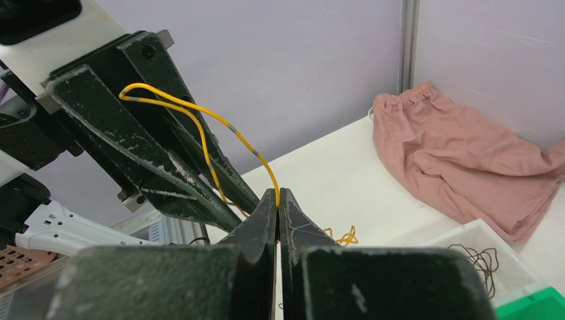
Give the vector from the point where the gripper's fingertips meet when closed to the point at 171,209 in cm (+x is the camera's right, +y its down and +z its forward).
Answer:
(-6.8, 1.4, 3.4)

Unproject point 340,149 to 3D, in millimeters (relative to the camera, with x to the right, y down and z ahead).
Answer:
(161, -32, 785)

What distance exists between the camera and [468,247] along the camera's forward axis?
48.2 cm

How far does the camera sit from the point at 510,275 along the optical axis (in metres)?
0.428

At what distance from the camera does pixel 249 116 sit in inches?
29.79

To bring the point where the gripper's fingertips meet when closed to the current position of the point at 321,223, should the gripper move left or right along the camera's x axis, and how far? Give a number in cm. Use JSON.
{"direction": "right", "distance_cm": 9.0}

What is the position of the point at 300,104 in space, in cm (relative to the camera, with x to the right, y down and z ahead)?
(5.5, -15.7, 79.8)

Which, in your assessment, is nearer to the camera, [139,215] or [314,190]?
[314,190]

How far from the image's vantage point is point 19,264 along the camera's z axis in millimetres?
679

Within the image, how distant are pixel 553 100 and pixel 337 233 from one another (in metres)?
0.492

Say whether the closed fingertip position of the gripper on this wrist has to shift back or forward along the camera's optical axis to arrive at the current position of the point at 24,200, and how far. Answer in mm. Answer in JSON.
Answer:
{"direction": "forward", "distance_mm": 251}

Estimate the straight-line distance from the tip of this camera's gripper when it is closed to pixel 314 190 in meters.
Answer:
0.562

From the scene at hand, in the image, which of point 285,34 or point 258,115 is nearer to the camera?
point 285,34

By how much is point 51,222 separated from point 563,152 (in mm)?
866

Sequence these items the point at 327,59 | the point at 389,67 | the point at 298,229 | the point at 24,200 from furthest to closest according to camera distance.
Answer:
the point at 389,67 > the point at 327,59 > the point at 24,200 > the point at 298,229

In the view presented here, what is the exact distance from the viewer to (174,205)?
182 millimetres

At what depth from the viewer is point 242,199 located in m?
0.158

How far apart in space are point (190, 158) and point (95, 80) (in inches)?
2.37

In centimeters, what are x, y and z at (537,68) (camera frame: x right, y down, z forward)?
(49.7, -17.9, 55.3)

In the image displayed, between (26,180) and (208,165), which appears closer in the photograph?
(208,165)

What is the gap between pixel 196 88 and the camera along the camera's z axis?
66.0cm

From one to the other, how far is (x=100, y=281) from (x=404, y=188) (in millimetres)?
684

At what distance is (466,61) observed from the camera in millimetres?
684

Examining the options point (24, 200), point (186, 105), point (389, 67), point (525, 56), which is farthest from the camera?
point (389, 67)

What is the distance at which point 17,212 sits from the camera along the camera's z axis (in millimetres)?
391

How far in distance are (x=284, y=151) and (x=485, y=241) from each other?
0.543 meters

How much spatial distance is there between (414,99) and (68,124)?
2.706 ft
